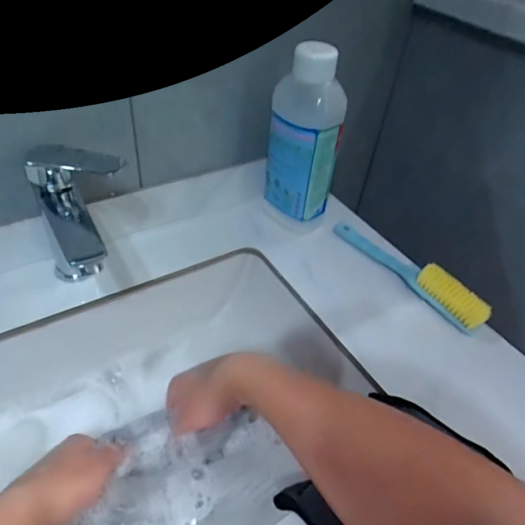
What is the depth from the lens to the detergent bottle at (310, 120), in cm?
56.5
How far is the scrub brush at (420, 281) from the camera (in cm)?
56.5
